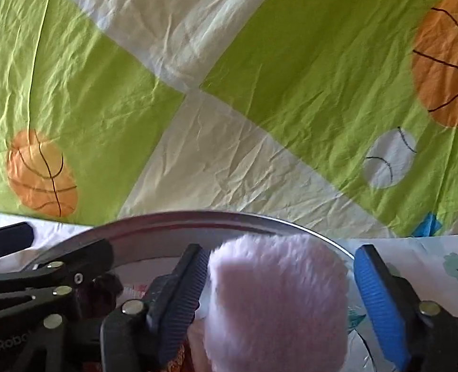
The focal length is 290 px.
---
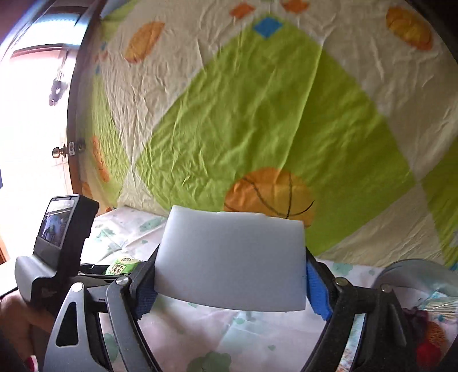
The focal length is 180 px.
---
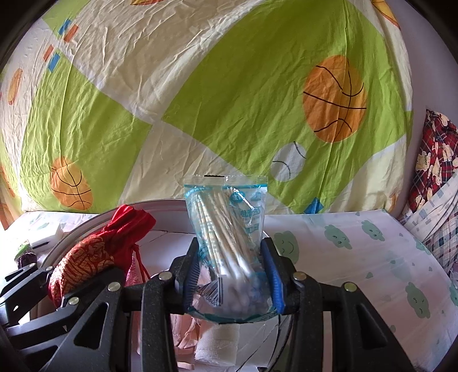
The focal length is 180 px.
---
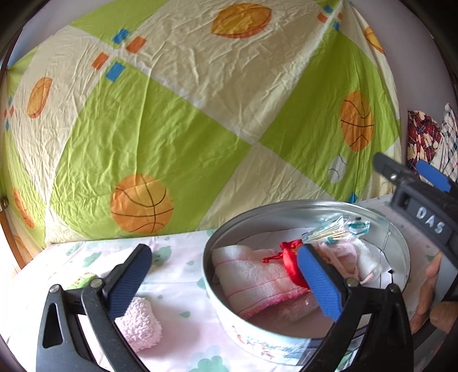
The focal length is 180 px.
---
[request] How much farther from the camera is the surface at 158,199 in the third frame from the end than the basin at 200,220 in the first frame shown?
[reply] 8.1 cm.
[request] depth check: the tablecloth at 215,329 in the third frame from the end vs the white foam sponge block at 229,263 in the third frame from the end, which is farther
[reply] The tablecloth.
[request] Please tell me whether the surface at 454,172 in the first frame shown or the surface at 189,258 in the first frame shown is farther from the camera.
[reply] The surface at 454,172 in the first frame shown.
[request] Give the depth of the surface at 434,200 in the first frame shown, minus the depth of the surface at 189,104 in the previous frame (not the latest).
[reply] 5.3 cm.
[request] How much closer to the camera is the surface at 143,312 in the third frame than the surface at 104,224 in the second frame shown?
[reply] 35.8 cm.
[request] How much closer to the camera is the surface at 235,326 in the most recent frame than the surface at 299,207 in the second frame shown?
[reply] 12.2 cm.
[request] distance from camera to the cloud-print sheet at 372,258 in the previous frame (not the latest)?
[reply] 19.4 cm.
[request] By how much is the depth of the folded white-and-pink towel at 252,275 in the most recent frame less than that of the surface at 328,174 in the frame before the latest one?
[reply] 10.8 cm.
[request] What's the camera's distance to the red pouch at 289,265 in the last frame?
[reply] 16.3 cm.
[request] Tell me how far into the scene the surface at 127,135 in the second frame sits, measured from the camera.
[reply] 33.3 cm.
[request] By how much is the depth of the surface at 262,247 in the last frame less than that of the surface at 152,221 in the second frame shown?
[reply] 14.8 cm.
